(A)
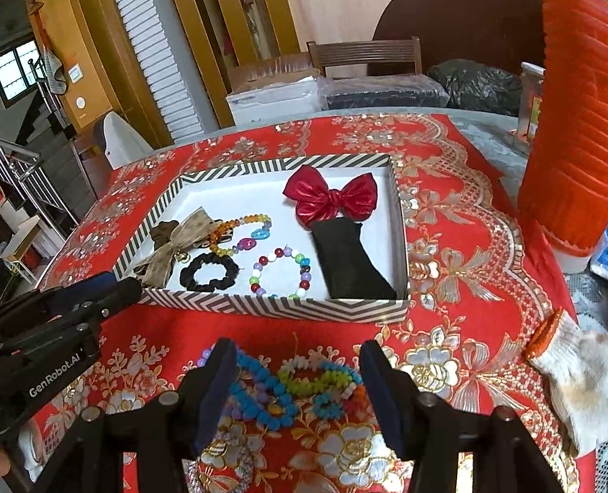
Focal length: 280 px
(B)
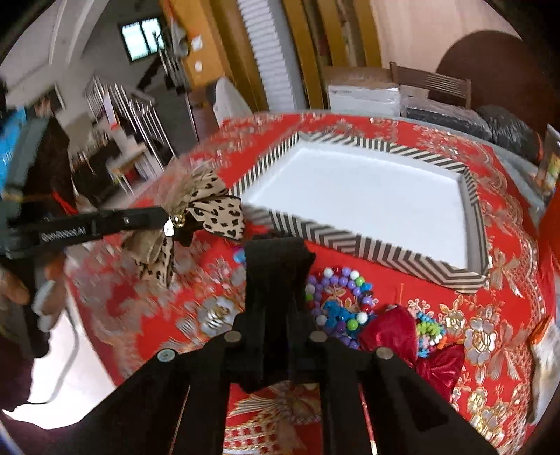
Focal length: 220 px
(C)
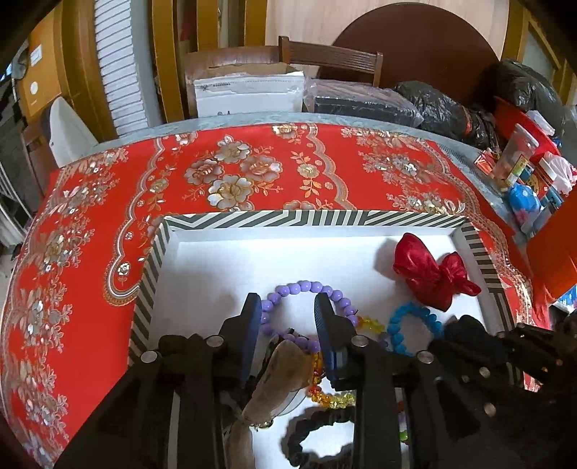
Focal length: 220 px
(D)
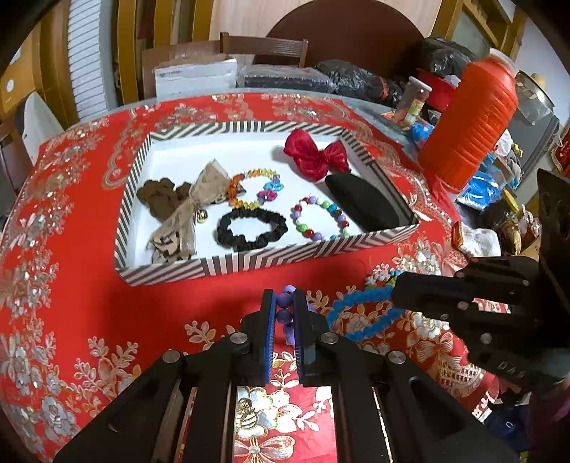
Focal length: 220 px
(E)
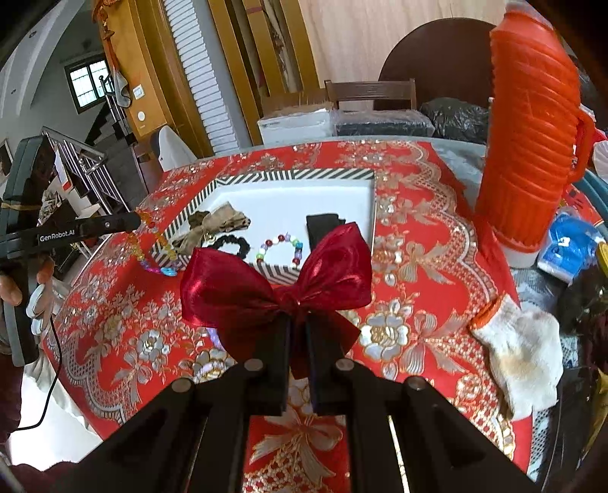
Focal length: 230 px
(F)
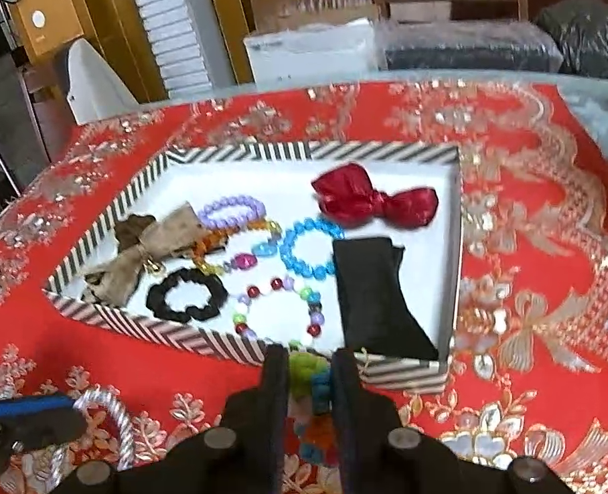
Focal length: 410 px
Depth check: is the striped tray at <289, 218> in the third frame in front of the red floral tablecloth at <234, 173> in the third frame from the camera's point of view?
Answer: Yes
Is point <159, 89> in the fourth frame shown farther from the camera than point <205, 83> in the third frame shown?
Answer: Yes
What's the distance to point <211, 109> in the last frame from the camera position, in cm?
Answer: 63.1 centimeters
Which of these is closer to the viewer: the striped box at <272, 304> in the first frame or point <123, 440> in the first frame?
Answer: Point <123, 440> in the first frame
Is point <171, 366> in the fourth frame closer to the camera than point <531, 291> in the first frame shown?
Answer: Yes
